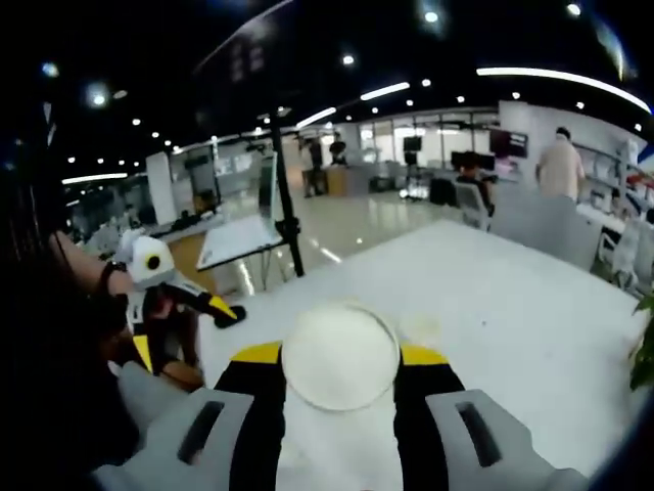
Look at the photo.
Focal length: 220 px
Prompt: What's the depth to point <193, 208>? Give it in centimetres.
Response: Estimated at 514.0 centimetres.

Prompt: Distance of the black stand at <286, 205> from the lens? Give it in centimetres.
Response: About 73.6 centimetres.

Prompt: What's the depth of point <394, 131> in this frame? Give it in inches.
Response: Roughly 210.1 inches.

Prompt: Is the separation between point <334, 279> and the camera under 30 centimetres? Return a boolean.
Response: false

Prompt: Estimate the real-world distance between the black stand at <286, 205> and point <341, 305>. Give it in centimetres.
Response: Best guess: 68.5 centimetres.

